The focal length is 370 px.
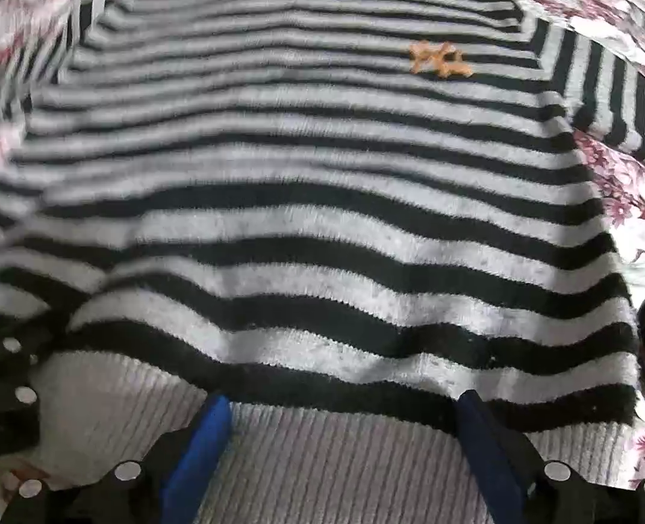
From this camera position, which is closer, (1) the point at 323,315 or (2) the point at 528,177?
(1) the point at 323,315

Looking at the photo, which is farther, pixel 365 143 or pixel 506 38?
pixel 506 38

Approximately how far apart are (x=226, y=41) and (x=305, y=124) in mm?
127

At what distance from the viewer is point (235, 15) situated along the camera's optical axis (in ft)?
0.883

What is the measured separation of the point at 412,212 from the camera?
0.560 feet

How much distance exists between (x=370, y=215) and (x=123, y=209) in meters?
0.134

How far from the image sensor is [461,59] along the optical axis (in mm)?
240

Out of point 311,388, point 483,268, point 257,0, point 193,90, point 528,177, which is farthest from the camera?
point 257,0

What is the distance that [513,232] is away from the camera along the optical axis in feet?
0.554

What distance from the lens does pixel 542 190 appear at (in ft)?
0.604

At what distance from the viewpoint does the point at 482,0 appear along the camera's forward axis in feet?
0.909

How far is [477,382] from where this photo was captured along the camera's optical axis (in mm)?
132

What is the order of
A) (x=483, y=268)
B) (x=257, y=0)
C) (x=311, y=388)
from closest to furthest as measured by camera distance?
1. (x=311, y=388)
2. (x=483, y=268)
3. (x=257, y=0)

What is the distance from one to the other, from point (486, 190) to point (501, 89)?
0.106m

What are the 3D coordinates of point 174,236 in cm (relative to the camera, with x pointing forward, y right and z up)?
(16.9, -7.1, 1.3)

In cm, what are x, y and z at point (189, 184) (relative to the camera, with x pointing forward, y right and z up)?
(18.7, -7.1, 4.2)

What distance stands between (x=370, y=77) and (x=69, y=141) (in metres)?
0.220

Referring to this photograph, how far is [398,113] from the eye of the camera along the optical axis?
8.36 inches

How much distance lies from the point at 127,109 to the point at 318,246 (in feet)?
0.619

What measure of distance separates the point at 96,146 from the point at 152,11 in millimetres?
183

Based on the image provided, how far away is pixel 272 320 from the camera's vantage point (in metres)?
0.144

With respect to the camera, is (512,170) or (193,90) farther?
(193,90)

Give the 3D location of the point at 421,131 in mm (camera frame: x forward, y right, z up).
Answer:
(206, 58, 79)
